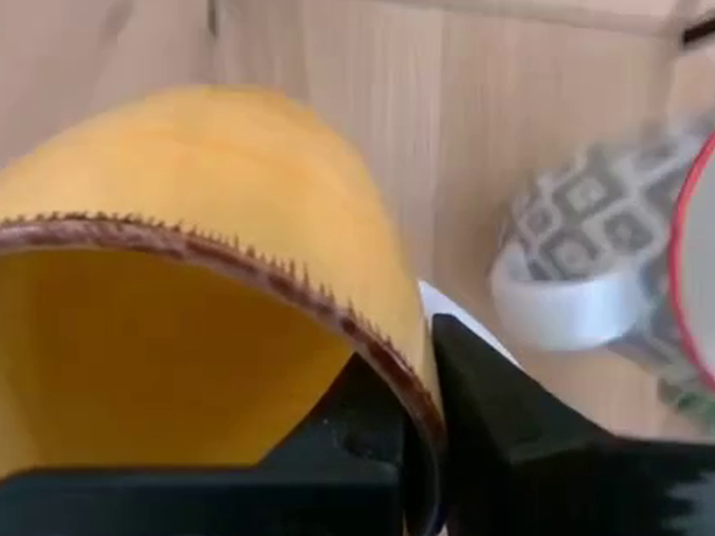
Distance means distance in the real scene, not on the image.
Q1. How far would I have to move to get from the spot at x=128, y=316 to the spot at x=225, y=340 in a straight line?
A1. About 2 cm

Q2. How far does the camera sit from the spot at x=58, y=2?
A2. About 23 cm

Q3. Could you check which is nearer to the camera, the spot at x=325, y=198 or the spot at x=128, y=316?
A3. The spot at x=325, y=198

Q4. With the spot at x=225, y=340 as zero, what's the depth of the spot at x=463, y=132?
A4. About 11 cm

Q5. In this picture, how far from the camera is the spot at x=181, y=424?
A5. About 13 cm

